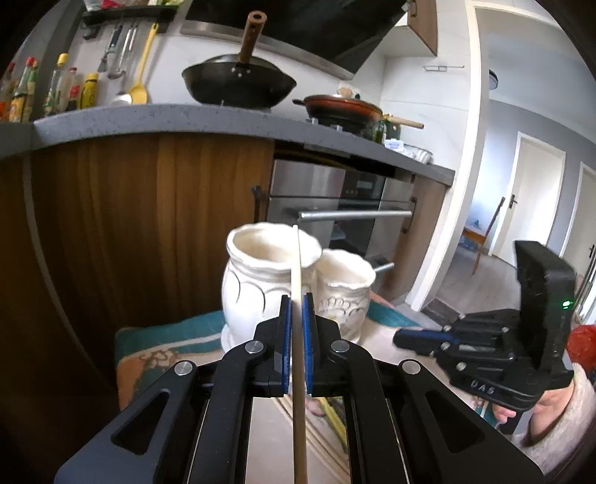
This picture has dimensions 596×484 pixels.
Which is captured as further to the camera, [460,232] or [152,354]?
[460,232]

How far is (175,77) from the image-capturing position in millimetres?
608

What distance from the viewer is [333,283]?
22.8 cm

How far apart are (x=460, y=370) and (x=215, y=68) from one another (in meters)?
0.697

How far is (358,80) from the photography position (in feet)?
3.545

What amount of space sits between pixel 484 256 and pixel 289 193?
3.479 metres

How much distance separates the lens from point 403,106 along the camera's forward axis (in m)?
1.116

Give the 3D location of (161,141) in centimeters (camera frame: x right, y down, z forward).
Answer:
(-21.5, -16.3, 28.6)

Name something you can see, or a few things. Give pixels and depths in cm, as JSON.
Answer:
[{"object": "dark grey counter", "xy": [149, 119], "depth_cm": 24.0}, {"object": "tall white ceramic holder", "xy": [261, 283], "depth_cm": 18.0}, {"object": "wooden chopstick", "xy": [297, 335], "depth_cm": 11.5}, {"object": "shorter holder", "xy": [344, 294], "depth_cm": 22.9}, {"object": "steel oven", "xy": [335, 201], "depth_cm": 56.7}]

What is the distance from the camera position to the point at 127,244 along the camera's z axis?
0.317m

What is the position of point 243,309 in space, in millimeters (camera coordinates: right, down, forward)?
(-47, 54, 187)

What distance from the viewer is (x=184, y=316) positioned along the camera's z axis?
45.0 cm

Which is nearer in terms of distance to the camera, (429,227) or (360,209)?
(360,209)

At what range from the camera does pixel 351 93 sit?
0.789 m

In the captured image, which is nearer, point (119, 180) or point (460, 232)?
point (119, 180)

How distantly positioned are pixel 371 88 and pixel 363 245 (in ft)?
3.649

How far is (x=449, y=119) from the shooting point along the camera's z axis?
2.968ft

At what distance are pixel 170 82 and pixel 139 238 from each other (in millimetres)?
703
